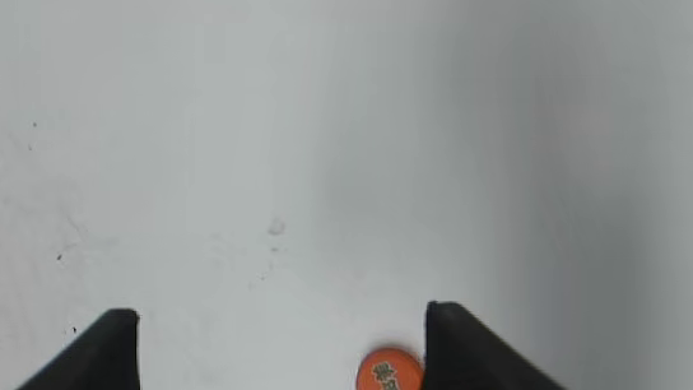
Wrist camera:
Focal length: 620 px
shift to point the jaws at the orange cap at (391, 374):
right: 4.7 cm, down: 9.1 cm
the orange cap at (391, 374) depth along approach from the jaw tips:
10.9 cm
